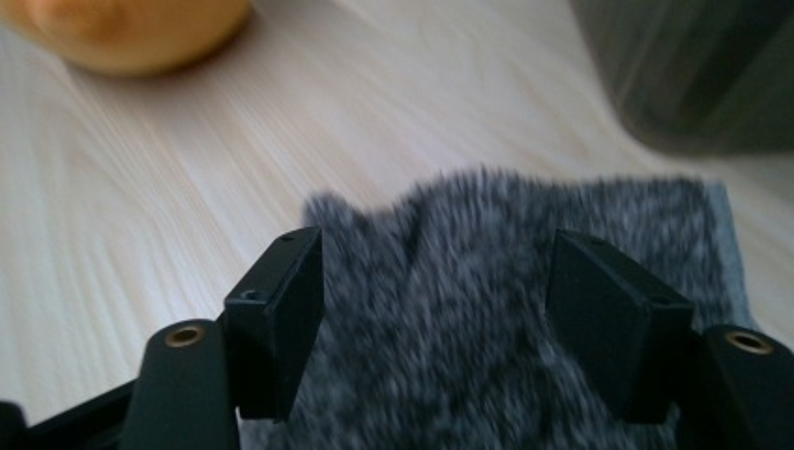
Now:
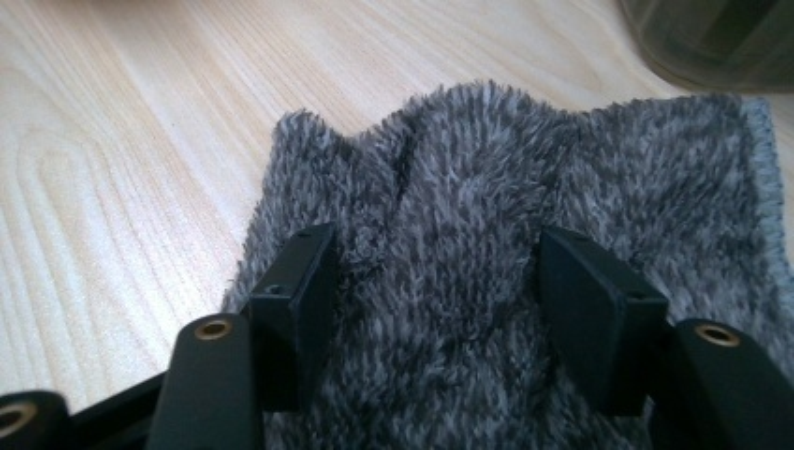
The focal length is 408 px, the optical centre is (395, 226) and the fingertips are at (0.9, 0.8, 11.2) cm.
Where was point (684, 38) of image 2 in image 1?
[660, 107]
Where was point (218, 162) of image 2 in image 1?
[253, 234]
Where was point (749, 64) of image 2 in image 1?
[720, 131]
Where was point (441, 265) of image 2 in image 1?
[444, 332]
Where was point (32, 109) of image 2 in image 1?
[99, 189]
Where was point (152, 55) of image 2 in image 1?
[195, 136]
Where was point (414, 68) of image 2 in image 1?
[422, 143]
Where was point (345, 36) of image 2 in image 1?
[361, 116]
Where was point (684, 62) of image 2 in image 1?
[661, 131]
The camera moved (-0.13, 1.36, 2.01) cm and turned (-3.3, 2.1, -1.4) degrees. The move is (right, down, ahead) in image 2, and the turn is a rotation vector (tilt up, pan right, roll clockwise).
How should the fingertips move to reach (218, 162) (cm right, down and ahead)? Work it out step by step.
Same point in image 1: (253, 234)
Lens distortion: small
With the camera's turn undone = (253, 234) rotated by (3.3, -2.1, 1.4) degrees = (236, 207)
Disparity in y = 207 - 162 = 45 px
Pixels from centre = 207 - 226 = -19 px
Depth = (focal length * move down - pixels from centre * move ahead) / disparity = (408 * 1.36 - (-19) * 2.01) / 45 = (554.88 - (-38.19)) / 45 = 593.07 / 45 = 13.2 cm
Right of the camera = (x - centre x) * depth / focal length = (218 - 395) * 13.2 / 408 = -5.7 cm
Down from the camera = (y - centre y) * depth / focal length = (162 - 226) * 13.2 / 408 = -2.1 cm
Offset = (right, down, depth) - fingertips = (-5.7, -2.1, 13.2) - (0.9, 0.8, 11.2) = (-6.6, -2.9, 2.0) cm
Between the fingers? no
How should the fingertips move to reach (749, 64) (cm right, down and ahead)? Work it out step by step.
Same point in image 1: (720, 131)
Lens distortion: small
With the camera's turn undone = (720, 131) rotated by (3.3, -2.1, 1.4) degrees = (703, 117)
Disparity in y = 117 - 64 = 53 px
Pixels from centre = 117 - 226 = -109 px
Depth = (focal length * move down - pixels from centre * move ahead) / disparity = (408 * 1.36 - (-109) * 2.01) / 53 = (554.88 - (-219.09)) / 53 = 773.97 / 53 = 14.6 cm
Right of the camera = (x - centre x) * depth / focal length = (749 - 395) * 14.6 / 408 = 12.7 cm
Down from the camera = (y - centre y) * depth / focal length = (64 - 226) * 14.6 / 408 = -5.8 cm
Offset = (right, down, depth) - fingertips = (12.7, -5.8, 14.6) - (0.9, 0.8, 11.2) = (11.8, -6.6, 3.4) cm
Between the fingers? no
